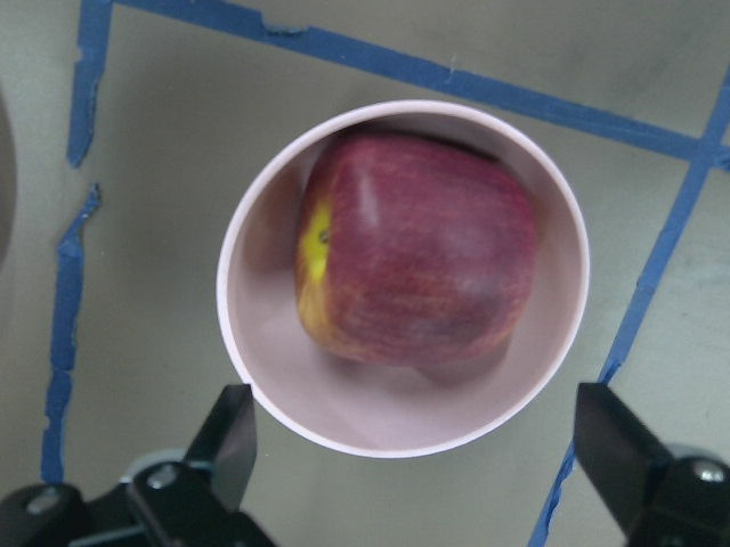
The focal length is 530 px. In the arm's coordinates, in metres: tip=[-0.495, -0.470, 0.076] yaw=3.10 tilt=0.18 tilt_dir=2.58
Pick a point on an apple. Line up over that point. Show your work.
Apple: pixel (416, 239)
Where the gripper would land: (378, 312)
Error right in the image ≈ 0.002 m
Error up in the image ≈ 0.048 m
Image right, in the arm's axes = (cos(yaw), sin(yaw)) = (cos(3.10), sin(3.10)) = (-0.999, 0.042)
Image up, in the arm's axes = (-sin(yaw), cos(yaw)) = (-0.042, -0.999)
Move = error right × image right + error up × image up = 0.002 × (-0.999, 0.042) + 0.048 × (-0.042, -0.999) = (-0.004, -0.048) m
Goal = tip + move = (-0.495, -0.470) + (-0.004, -0.048) = (-0.499, -0.518) m
Distance to move = √((-0.004)² + (-0.048)²) = 0.048 m
Lined up already (within 0.02 m)? 0.048 ≥ 0.02, so no
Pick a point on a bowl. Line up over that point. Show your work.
Bowl: pixel (376, 410)
Where the gripper would land: (378, 312)
Error right in the image ≈ -0.005 m
Error up in the image ≈ -0.028 m
Image right, in the arm's axes = (cos(yaw), sin(yaw)) = (cos(3.10), sin(3.10)) = (-0.999, 0.042)
Image up, in the arm's axes = (-sin(yaw), cos(yaw)) = (-0.042, -0.999)
Move = error right × image right + error up × image up = -0.005 × (-0.999, 0.042) + (-0.028) × (-0.042, -0.999) = (0.006, 0.028) m
Goal = tip + move = (-0.495, -0.470) + (0.006, 0.028) = (-0.489, -0.442) m
Distance to move = √(0.006² + 0.028²) = 0.029 m
Lined up already (within 0.02 m)? 0.029 ≥ 0.02, so no
